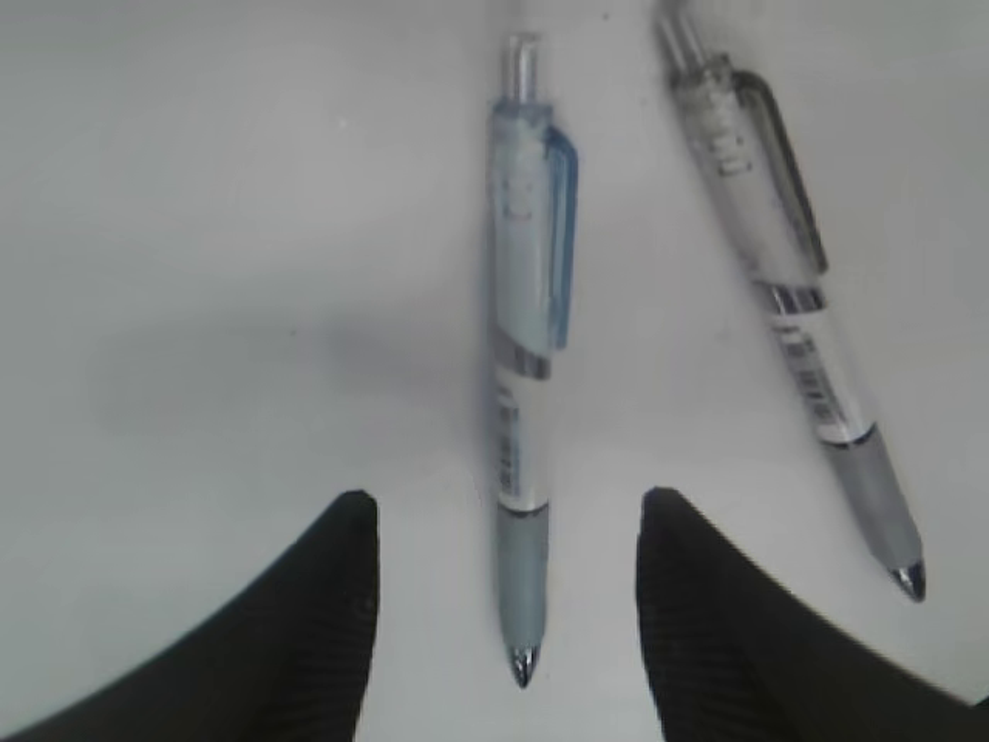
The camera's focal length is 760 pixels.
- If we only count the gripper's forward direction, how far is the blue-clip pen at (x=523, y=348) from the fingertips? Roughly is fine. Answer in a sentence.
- The blue-clip pen at (x=523, y=348) lies ahead of the gripper tips, along the gripper axis, by 4 cm.
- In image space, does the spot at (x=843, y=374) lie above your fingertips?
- Yes.
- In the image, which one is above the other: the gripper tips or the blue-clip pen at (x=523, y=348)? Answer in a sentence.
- In the image, the blue-clip pen at (x=523, y=348) is above the gripper tips.
